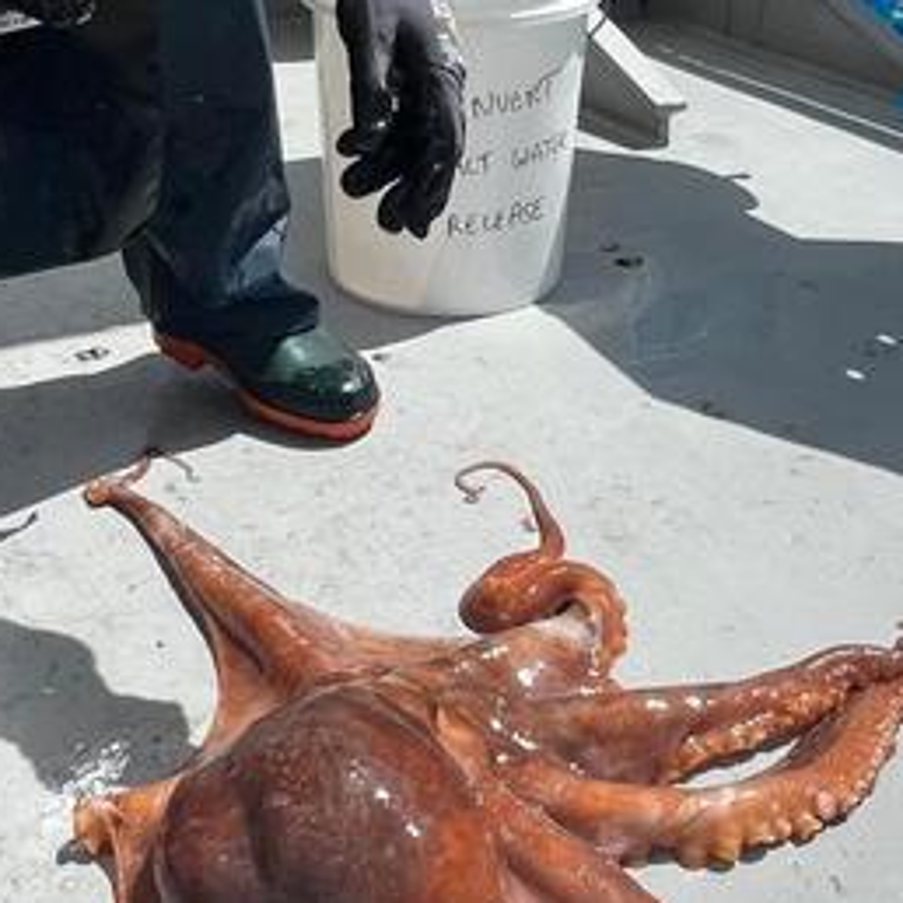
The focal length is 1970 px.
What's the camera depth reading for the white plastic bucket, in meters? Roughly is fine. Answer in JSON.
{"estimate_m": 1.7}
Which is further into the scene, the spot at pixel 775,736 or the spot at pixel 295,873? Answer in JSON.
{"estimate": "spot at pixel 775,736"}
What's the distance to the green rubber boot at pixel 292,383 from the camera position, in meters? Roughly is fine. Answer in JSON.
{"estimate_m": 1.6}
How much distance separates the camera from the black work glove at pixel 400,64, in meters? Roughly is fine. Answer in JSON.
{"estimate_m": 1.4}
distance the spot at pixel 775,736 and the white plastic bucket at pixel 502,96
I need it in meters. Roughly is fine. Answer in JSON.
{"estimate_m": 0.6}
